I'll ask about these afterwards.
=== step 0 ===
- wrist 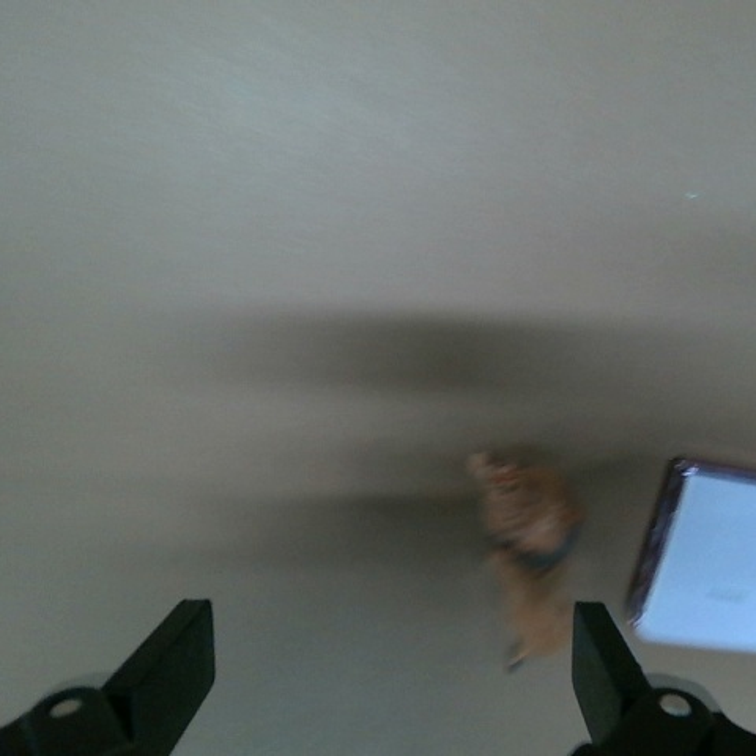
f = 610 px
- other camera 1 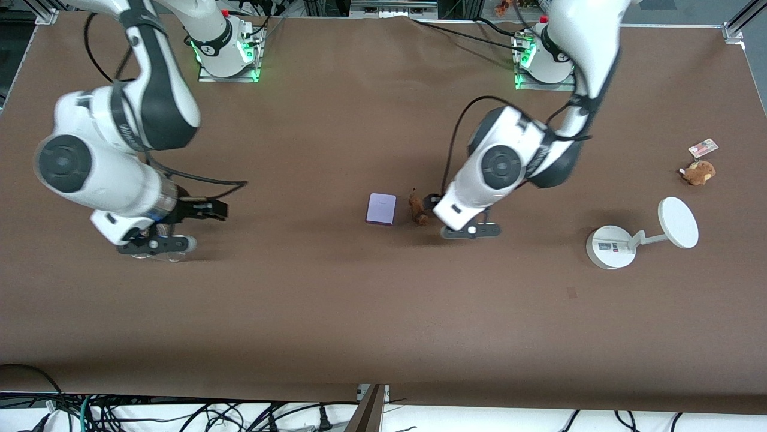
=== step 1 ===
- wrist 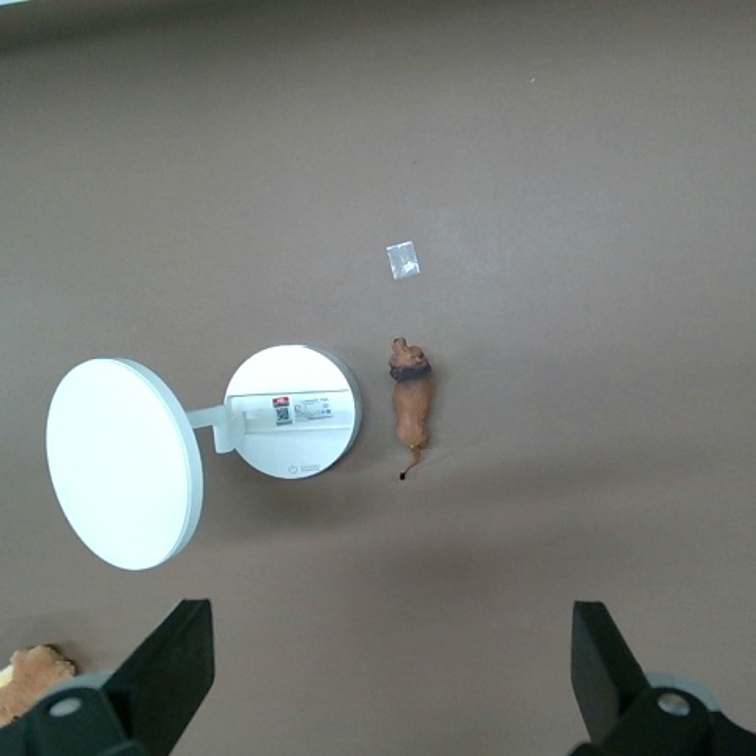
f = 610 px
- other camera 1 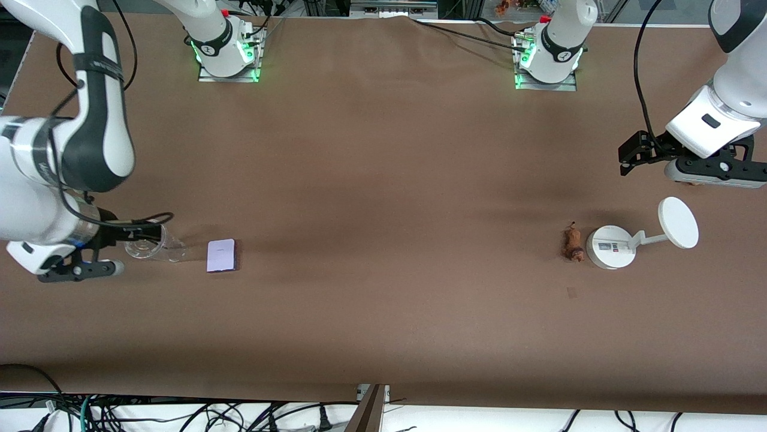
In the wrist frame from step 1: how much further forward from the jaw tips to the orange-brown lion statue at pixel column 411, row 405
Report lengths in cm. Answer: That'd be 33.9 centimeters.
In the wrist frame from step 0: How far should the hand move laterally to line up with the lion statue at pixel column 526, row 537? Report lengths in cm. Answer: For the lion statue at pixel column 526, row 537: 4.3 centimeters right.
